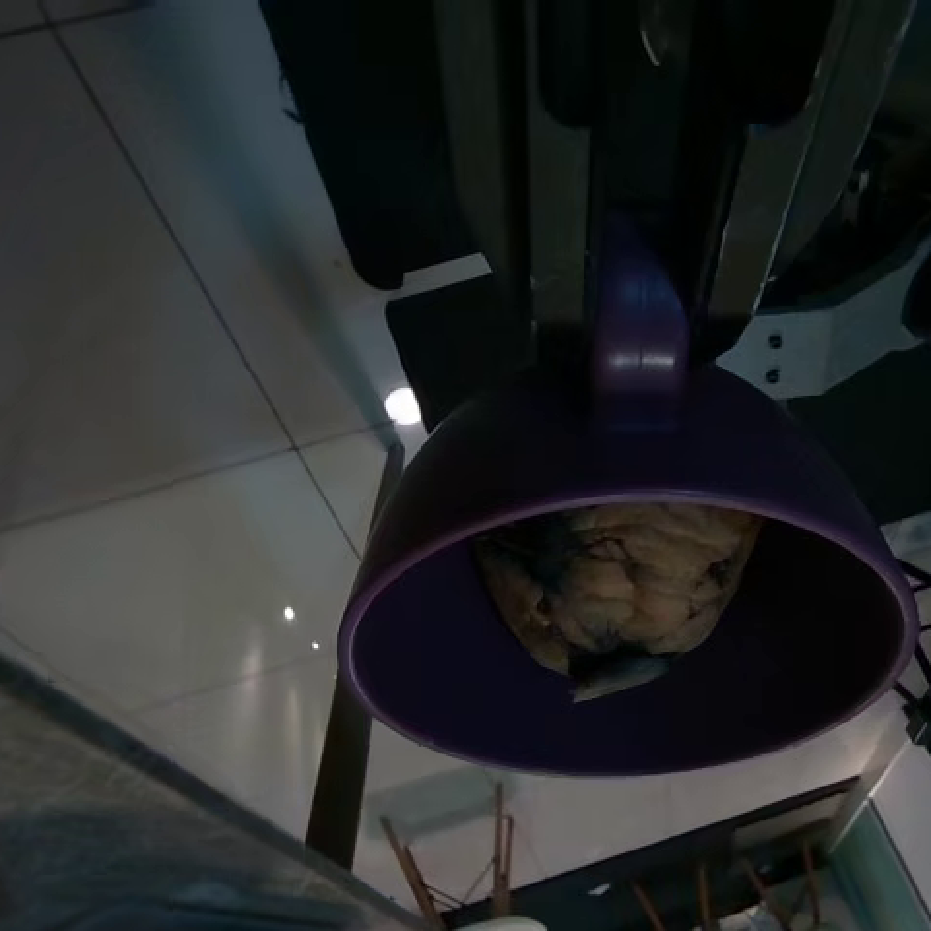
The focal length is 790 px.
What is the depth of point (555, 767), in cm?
14.4
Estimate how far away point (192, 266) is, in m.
0.906
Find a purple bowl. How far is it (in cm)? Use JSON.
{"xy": [813, 639], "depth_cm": 13.9}
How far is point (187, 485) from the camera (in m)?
1.064
